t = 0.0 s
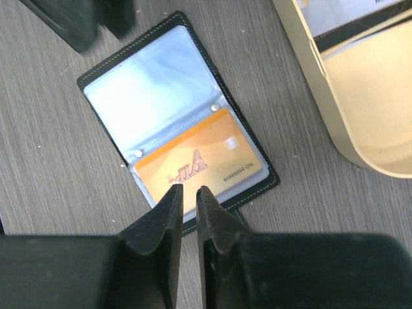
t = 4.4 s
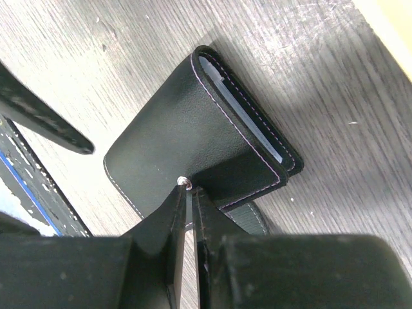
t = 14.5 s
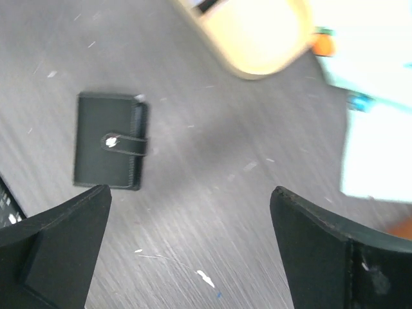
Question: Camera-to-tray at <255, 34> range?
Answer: The tray at <255, 34> lies at roughly 323 mm from the camera.

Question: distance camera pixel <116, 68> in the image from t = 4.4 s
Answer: Judging by eye, pixel <116, 68> in the image from t = 4.4 s is 167 mm from the camera.

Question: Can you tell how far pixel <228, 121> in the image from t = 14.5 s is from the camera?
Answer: Pixel <228, 121> in the image from t = 14.5 s has a depth from the camera of 333 mm.

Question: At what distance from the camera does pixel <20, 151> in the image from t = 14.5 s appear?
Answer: Pixel <20, 151> in the image from t = 14.5 s is at a depth of 320 mm.

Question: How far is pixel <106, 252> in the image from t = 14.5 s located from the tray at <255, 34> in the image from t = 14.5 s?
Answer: Measured in 3D, the distance from pixel <106, 252> in the image from t = 14.5 s to the tray at <255, 34> in the image from t = 14.5 s is 313 mm.

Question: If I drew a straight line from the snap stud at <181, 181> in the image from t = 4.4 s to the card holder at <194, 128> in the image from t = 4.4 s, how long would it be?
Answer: Straight-line distance, the snap stud at <181, 181> in the image from t = 4.4 s to the card holder at <194, 128> in the image from t = 4.4 s: 33 mm.

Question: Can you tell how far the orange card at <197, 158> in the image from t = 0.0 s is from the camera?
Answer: The camera's distance to the orange card at <197, 158> in the image from t = 0.0 s comes out to 212 mm.

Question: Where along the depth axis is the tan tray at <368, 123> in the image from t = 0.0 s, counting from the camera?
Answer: Measured from the camera, the tan tray at <368, 123> in the image from t = 0.0 s is 213 mm away.

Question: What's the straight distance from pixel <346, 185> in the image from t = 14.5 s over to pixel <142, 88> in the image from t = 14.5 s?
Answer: Pixel <346, 185> in the image from t = 14.5 s and pixel <142, 88> in the image from t = 14.5 s are 272 mm apart.

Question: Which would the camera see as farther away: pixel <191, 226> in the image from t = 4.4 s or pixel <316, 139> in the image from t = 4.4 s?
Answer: Of pixel <191, 226> in the image from t = 4.4 s and pixel <316, 139> in the image from t = 4.4 s, the more distant from the viewpoint is pixel <191, 226> in the image from t = 4.4 s.

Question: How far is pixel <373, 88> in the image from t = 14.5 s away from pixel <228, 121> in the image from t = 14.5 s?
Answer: Measured in 3D, the distance from pixel <373, 88> in the image from t = 14.5 s to pixel <228, 121> in the image from t = 14.5 s is 165 mm.

